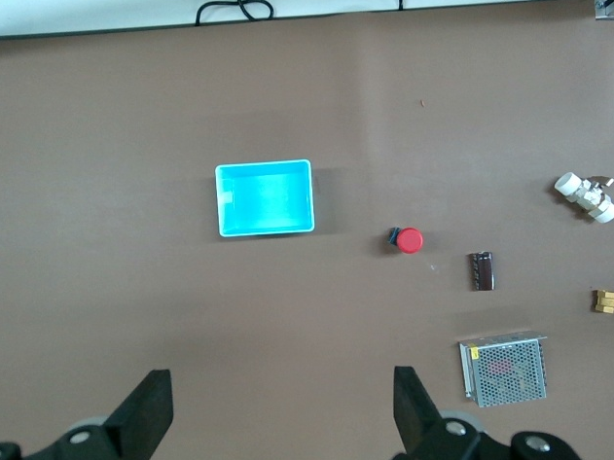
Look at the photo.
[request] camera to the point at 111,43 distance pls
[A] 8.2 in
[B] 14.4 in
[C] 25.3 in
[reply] [C]
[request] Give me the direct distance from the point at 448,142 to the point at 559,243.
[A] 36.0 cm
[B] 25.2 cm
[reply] [B]
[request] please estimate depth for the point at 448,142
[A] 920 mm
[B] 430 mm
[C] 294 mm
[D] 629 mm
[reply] [D]
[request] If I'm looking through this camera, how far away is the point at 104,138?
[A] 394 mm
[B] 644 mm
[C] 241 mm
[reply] [B]
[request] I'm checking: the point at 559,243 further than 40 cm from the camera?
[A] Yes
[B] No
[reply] [A]
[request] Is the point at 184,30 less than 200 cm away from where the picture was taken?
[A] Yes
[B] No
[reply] [A]
